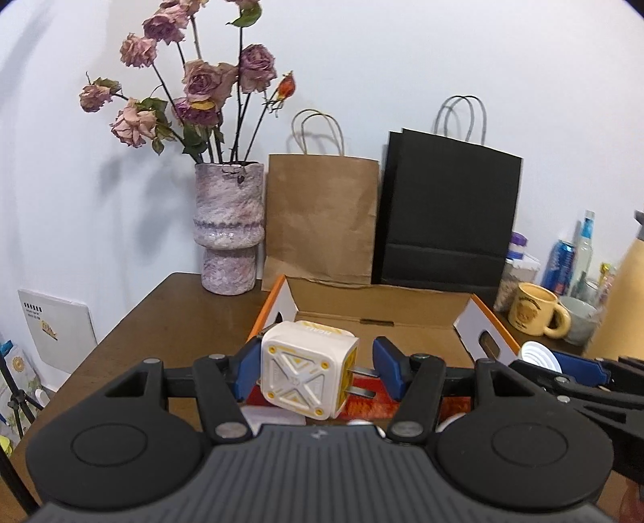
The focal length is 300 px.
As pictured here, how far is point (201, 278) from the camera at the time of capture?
596 mm

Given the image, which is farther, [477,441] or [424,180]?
[424,180]

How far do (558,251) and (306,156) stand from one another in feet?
2.16

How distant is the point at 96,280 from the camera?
65.5 cm

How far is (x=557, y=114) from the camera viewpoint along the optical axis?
496 mm

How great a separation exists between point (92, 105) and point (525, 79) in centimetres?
90.2

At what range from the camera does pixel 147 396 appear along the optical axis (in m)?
0.07

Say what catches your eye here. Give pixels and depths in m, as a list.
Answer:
- open red cardboard box (382, 317): 0.492 m
- black bag (447, 213): 0.486 m
- brown paper bag (322, 221): 0.537 m

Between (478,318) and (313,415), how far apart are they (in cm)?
39.2

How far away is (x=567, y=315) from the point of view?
0.42 meters

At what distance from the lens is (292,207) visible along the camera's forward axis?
54.2 cm

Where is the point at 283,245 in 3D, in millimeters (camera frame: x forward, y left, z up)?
(563, 69, 44)

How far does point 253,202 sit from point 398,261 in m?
0.27

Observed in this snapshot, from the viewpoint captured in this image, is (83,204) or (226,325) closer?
(226,325)

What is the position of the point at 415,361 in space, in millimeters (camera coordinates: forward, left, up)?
(103, -35, -34)

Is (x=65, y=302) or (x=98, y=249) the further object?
(x=65, y=302)

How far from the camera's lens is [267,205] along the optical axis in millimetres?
554

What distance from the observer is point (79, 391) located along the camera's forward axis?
25.3cm
